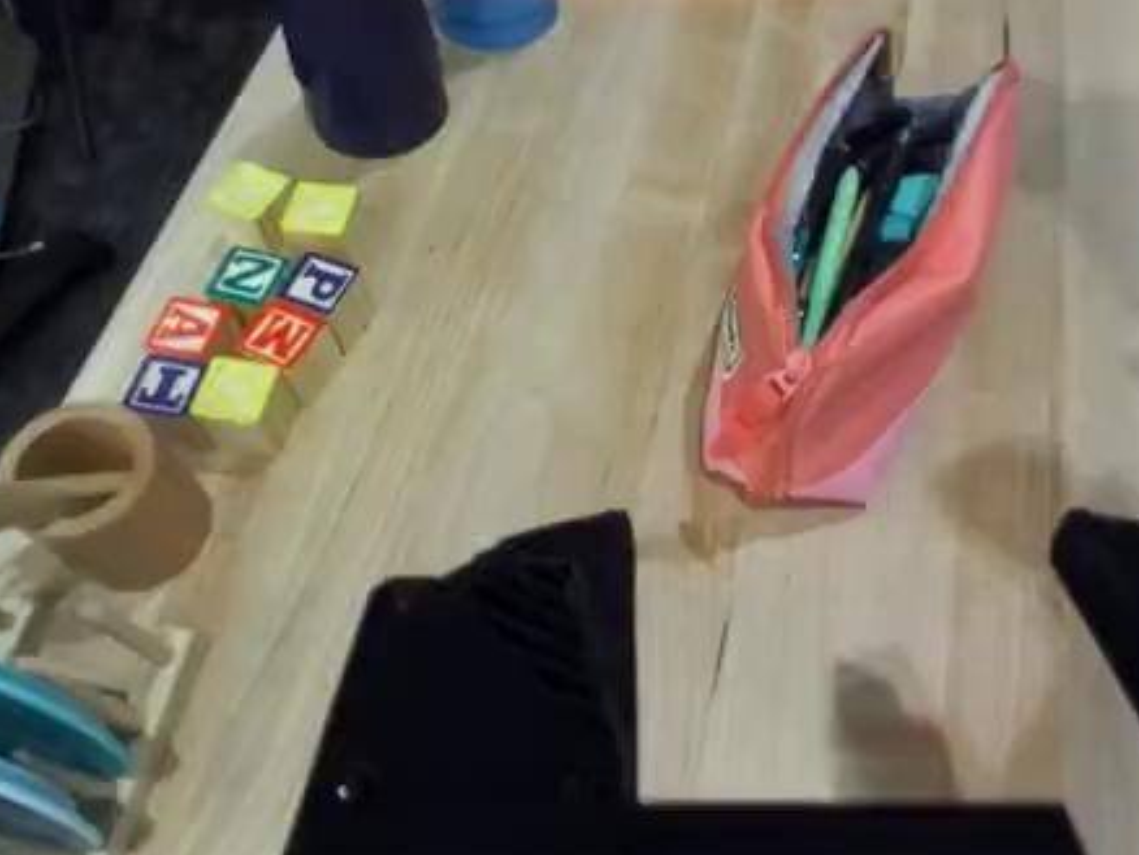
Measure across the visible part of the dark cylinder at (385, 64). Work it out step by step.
Real size: about 6.9 cm
Endpoints: (301, 81), (436, 54)
Size in the image = sqrt((436 - 301)^2 + (81 - 54)^2) = 138 px
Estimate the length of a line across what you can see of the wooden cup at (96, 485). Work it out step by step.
Real size: about 7.9 cm
Endpoints: (36, 419), (176, 573)
Size in the image = sqrt((176 - 36)^2 + (573 - 419)^2) = 208 px
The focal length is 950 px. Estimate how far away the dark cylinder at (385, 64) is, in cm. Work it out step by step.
Distance from the camera = focal length * real size / size in the image = 950 * 6.9 / 138 = 47.5 cm
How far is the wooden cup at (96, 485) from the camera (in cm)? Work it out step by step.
Distance from the camera = focal length * real size / size in the image = 950 * 7.9 / 208 = 36.1 cm
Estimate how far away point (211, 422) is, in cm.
40.1
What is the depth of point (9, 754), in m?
0.29
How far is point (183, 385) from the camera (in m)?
0.41
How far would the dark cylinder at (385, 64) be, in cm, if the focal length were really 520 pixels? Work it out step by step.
Distance from the camera = focal length * real size / size in the image = 520 * 6.9 / 138 = 26.0 cm
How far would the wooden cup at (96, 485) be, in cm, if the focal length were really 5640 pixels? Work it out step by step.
Distance from the camera = focal length * real size / size in the image = 5640 * 7.9 / 208 = 214.2 cm
